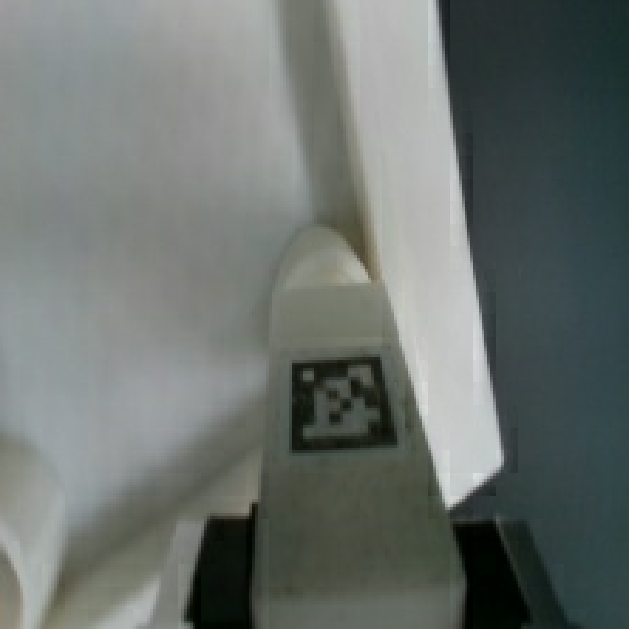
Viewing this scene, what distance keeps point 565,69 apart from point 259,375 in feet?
0.41

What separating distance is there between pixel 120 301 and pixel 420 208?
98 millimetres

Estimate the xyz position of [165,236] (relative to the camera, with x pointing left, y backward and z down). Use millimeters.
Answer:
(49, -148, -14)

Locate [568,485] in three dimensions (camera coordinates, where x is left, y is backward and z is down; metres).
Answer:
(-0.101, -0.178, 0.038)

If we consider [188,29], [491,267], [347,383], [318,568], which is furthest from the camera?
[491,267]

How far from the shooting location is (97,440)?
0.15 meters

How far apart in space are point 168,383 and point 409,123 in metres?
0.09

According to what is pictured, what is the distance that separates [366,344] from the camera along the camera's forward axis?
9.4cm

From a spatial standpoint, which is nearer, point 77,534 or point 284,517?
point 284,517

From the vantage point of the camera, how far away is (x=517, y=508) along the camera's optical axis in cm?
17.7

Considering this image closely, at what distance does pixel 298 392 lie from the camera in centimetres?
8.6

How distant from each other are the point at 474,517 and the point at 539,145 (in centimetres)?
8.2

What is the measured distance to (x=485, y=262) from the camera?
16.3 cm

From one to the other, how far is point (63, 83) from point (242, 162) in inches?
2.19

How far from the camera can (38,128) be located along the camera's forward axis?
0.460ft

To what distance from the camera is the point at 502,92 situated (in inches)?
6.13

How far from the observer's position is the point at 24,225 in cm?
14.3

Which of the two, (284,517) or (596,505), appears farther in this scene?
(596,505)

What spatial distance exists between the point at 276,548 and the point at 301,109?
0.10 metres

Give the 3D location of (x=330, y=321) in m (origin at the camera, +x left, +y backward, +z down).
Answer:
(-0.003, -0.099, 0.001)

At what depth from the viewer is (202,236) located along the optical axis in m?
0.15

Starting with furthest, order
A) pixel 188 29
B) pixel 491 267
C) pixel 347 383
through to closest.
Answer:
pixel 491 267
pixel 188 29
pixel 347 383
